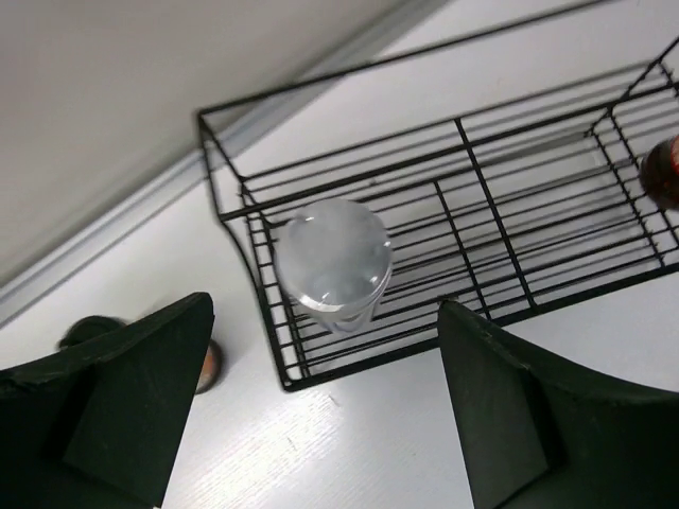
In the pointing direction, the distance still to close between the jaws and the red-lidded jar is 7 in.
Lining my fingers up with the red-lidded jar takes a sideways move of 10 in right.
